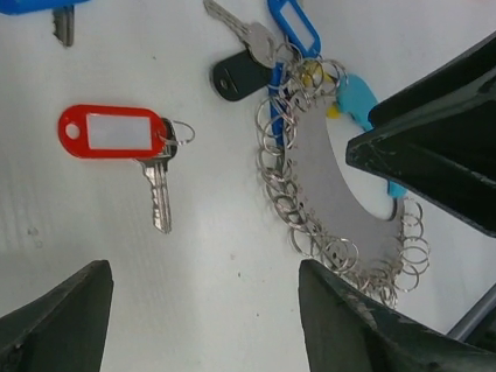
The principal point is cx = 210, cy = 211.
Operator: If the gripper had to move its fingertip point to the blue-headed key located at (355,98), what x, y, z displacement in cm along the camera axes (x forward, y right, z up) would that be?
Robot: [15.5, 10.0, 9.5]
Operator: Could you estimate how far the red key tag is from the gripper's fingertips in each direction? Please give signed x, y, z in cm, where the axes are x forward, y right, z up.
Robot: [3.6, -4.5, 5.2]
